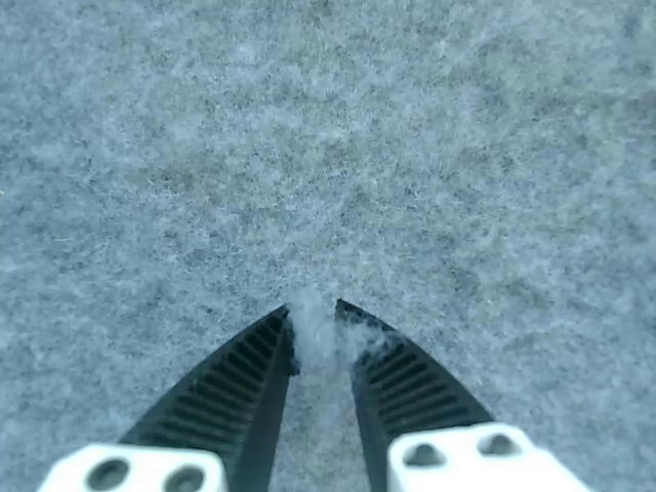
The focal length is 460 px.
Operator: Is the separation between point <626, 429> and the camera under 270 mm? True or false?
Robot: True
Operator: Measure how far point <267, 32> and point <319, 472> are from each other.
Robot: About 132 mm
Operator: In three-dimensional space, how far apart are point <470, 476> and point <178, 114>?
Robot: About 125 mm
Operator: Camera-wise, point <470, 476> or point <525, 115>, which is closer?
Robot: Point <470, 476>
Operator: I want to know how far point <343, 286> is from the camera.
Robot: About 136 mm
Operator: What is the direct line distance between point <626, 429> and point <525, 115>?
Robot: About 93 mm
